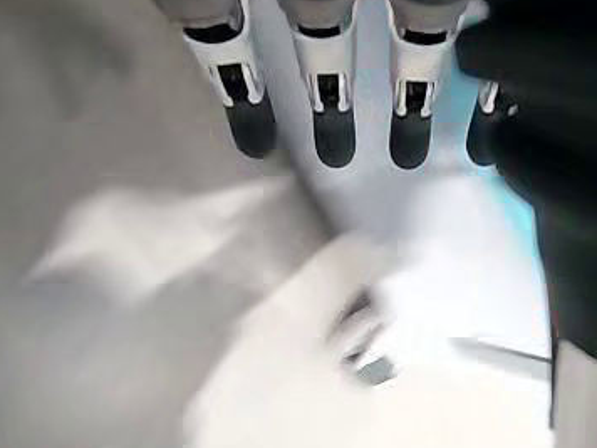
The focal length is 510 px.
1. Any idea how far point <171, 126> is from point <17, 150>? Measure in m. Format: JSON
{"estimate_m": 0.162}
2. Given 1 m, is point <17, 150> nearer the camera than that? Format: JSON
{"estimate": true}
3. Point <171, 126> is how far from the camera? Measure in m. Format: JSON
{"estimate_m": 0.675}
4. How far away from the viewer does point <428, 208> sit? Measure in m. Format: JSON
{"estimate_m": 0.473}
